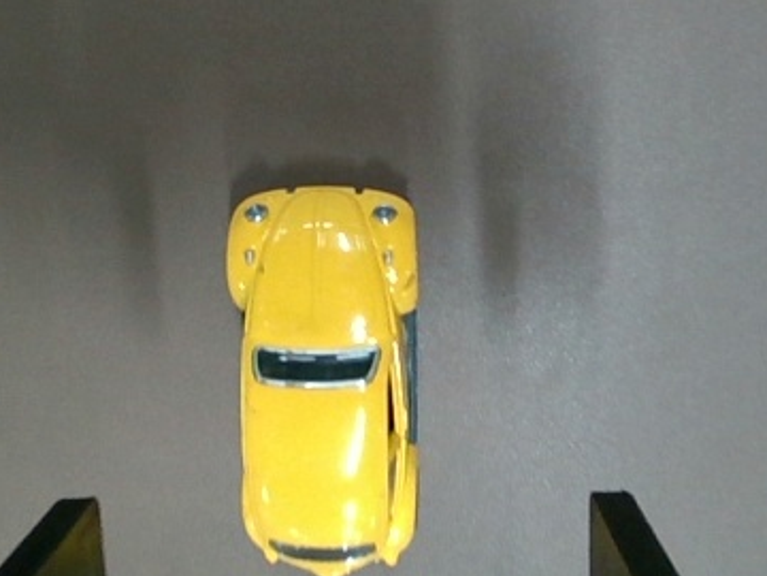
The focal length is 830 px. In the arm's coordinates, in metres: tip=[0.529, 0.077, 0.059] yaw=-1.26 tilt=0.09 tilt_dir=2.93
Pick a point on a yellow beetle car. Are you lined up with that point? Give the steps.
Yellow beetle car: at (324, 374)
Spot straight below the gripper: (357, 460)
Error right in the picture ≈ -0.006 m
Error up in the picture ≈ 0.020 m
Picture right, in the arm's axes = (cos(yaw), sin(yaw)) = (cos(-1.26), sin(-1.26)) = (0.306, -0.952)
Picture up, in the arm's axes = (-sin(yaw), cos(yaw)) = (0.952, 0.306)
Move = error right * picture right + error up * picture up = -0.006 * (0.306, -0.952) + 0.020 * (0.952, 0.306) = (0.017, 0.012) m
New position = tip + move = (0.529, 0.077) + (0.017, 0.012) = (0.546, 0.089) m
Length of the move = sqrt(0.017^2 + 0.012^2) = 0.021 m
Lined up (within 0.02 m)? 0.021 >= 0.02, so no
